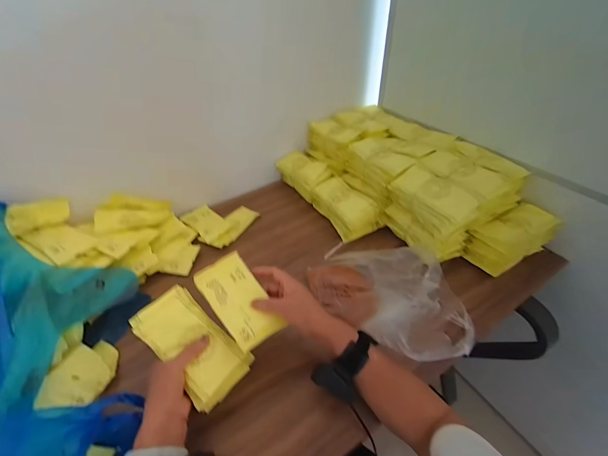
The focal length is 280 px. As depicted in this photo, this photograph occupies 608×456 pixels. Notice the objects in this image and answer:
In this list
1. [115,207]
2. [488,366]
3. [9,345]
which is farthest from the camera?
[488,366]

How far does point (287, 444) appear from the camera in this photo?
0.432m

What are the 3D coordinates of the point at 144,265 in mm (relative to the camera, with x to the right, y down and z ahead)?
(-368, 87, 639)

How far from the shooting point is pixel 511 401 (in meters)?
1.063

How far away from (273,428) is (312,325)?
0.615 ft

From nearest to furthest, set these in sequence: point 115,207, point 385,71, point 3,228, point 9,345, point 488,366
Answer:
point 9,345
point 3,228
point 115,207
point 385,71
point 488,366

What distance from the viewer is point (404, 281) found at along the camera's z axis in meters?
0.552

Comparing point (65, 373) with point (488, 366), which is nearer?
point (65, 373)

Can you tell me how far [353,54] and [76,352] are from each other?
1.034 m

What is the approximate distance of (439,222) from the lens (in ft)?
1.844

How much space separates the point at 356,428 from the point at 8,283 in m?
0.634

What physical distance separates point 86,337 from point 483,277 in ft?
2.796

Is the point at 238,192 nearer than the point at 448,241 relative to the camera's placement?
No

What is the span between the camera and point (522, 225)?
62.1 centimetres

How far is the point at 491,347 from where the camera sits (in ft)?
2.441

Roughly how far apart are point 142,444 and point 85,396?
0.182m

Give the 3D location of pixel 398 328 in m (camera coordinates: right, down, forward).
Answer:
(0.154, 0.165, 0.452)

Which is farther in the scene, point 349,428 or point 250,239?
point 250,239

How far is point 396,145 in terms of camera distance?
2.500 feet

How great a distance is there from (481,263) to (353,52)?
72.8 centimetres

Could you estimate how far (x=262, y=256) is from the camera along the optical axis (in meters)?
0.715

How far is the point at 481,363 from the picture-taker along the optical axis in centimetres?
111.3

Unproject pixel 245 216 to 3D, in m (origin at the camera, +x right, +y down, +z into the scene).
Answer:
(-0.169, -0.032, 0.794)
